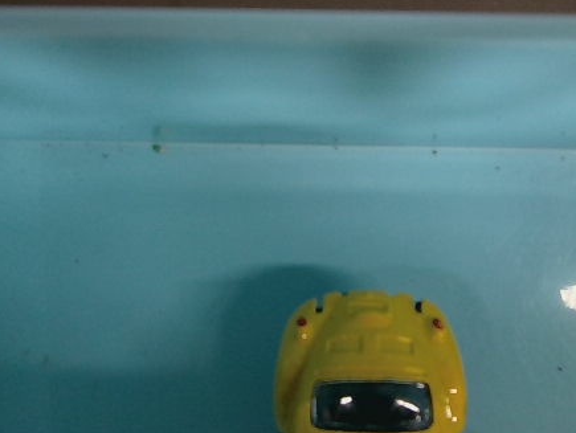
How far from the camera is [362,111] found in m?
0.141

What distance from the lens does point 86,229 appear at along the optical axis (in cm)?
19.2

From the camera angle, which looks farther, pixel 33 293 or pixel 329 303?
pixel 33 293

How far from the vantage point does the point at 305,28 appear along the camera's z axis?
0.091 m

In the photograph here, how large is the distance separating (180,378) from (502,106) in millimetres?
125

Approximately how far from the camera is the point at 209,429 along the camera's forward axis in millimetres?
193

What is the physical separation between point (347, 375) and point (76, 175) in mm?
108

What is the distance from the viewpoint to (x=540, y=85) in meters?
0.114

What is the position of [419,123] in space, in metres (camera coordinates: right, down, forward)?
(0.033, -0.023, 0.153)

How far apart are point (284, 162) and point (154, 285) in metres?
0.055

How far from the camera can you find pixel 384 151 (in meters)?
0.185

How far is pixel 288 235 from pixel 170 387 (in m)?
0.060

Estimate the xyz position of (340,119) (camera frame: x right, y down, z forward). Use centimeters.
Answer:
(1.3, -2.4, 15.0)

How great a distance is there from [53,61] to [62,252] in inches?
3.82

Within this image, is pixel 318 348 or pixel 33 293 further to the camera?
pixel 33 293

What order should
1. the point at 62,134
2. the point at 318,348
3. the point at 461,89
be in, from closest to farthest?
the point at 461,89 < the point at 318,348 < the point at 62,134

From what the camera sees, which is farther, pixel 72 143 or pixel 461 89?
pixel 72 143

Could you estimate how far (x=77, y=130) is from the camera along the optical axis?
17.4 cm

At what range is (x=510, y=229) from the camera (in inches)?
7.27

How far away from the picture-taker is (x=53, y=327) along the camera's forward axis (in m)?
0.194

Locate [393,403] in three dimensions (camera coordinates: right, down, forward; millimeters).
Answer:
(22, 39, 127)

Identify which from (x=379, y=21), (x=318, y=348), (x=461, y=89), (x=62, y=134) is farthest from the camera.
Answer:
(x=62, y=134)

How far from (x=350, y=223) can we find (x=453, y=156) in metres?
0.037
